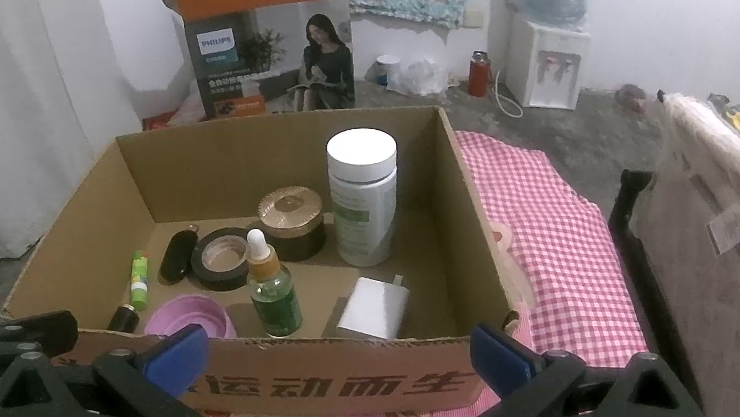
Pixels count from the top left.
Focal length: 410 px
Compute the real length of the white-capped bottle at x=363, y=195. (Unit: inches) 4.4
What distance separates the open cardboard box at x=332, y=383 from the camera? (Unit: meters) 0.205
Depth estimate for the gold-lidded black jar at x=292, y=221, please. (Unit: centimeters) 32.4
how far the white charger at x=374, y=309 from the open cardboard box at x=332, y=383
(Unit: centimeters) 7.9
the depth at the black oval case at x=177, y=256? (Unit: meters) 0.346
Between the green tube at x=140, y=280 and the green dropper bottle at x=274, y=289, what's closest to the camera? green dropper bottle
